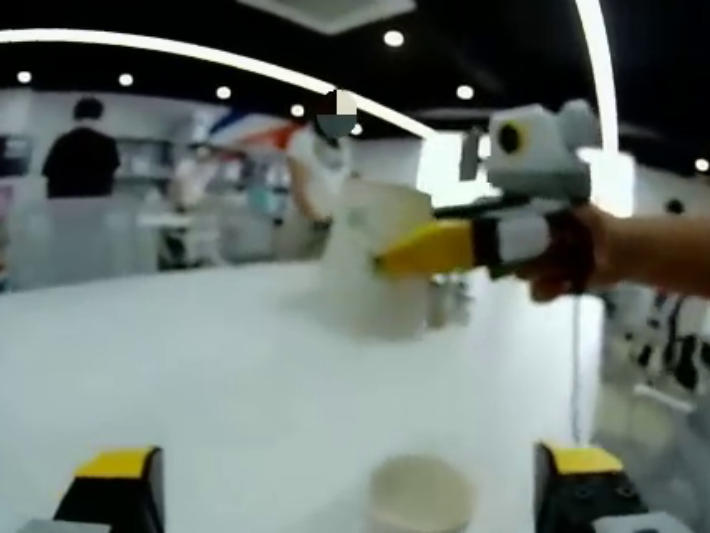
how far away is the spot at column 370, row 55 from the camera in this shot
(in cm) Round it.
Around 377 centimetres.
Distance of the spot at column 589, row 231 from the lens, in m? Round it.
Estimated at 0.20 metres.
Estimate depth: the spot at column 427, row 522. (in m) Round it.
Approximately 0.16 metres.
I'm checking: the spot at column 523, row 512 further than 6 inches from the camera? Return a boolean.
True
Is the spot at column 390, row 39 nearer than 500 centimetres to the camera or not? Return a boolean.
True
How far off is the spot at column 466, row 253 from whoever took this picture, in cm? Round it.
Maybe 18 centimetres.
